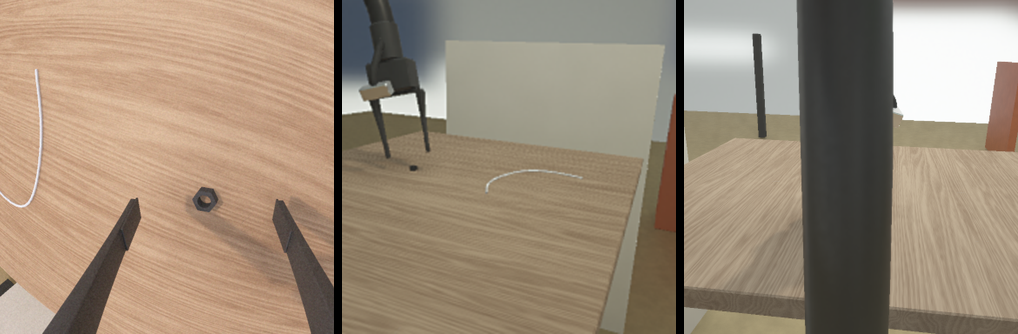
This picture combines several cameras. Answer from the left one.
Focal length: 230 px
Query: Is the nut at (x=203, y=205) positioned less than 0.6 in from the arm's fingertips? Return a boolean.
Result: False
